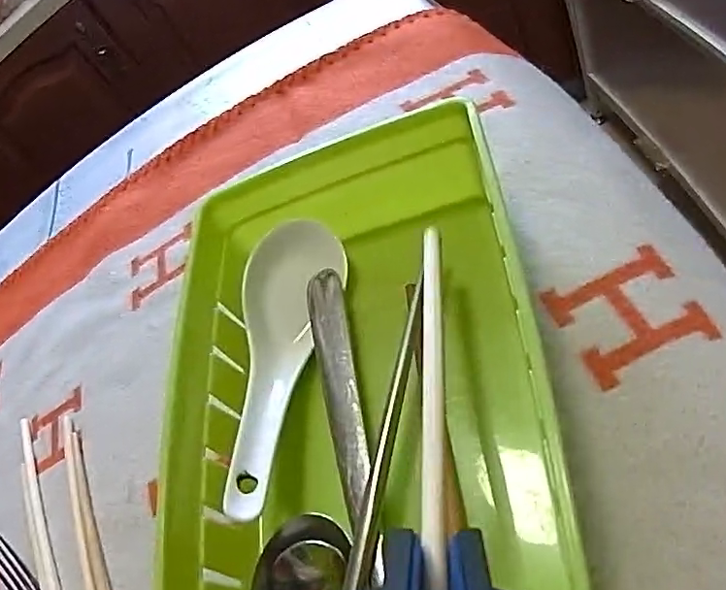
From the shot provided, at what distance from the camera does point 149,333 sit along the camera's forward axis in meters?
0.286

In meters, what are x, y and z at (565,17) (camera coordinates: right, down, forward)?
(0.375, -0.563, 1.035)

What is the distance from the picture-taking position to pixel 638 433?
159 mm

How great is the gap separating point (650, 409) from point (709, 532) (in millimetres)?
42

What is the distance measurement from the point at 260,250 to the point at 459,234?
0.260 ft

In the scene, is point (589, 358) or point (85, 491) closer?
point (589, 358)

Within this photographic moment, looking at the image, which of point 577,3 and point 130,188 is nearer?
point 130,188

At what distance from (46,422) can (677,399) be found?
0.998 ft

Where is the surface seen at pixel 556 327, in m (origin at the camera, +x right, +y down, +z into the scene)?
(0.065, 0.010, 0.191)

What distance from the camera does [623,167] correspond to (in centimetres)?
22.8

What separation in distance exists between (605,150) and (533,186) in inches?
1.56

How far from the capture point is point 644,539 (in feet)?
0.460

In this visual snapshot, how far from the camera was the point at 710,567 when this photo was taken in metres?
0.127

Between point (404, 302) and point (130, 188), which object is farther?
point (130, 188)

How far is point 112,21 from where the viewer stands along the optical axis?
868mm

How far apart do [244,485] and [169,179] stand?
9.68 inches

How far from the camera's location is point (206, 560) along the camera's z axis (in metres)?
0.164

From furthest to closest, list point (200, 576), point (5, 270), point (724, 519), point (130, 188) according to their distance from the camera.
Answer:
1. point (5, 270)
2. point (130, 188)
3. point (200, 576)
4. point (724, 519)

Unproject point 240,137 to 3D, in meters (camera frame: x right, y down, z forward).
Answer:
(-0.077, -0.099, 0.355)

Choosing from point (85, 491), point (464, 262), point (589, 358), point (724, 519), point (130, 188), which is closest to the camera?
point (724, 519)

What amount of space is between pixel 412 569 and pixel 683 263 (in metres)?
0.149

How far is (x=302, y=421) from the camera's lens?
0.210 m

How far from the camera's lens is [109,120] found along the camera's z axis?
0.993m
